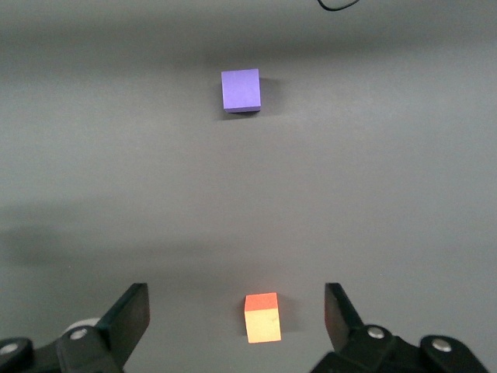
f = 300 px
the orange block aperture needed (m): 0.06
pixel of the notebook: not visible
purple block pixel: 240,90
